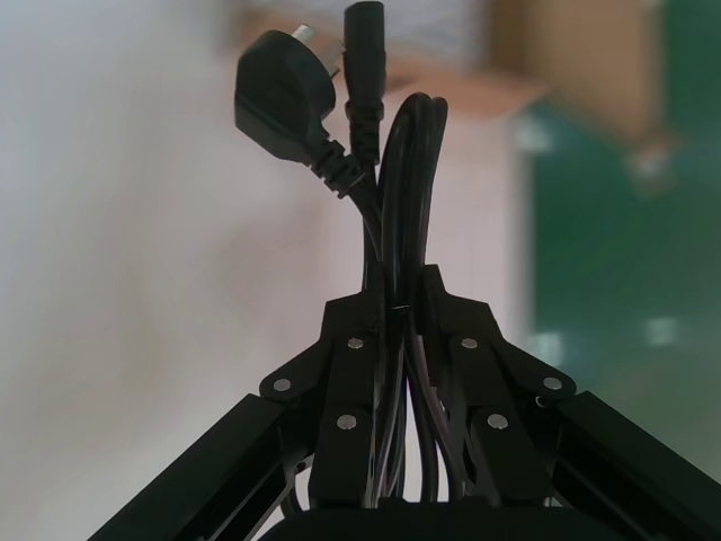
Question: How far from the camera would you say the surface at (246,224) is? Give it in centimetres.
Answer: Roughly 25.0 centimeters.

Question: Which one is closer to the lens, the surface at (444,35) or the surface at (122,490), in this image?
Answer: The surface at (122,490).

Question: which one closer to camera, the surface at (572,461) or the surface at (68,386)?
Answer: The surface at (572,461).

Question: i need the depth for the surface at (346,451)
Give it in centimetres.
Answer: Roughly 7.9 centimeters.

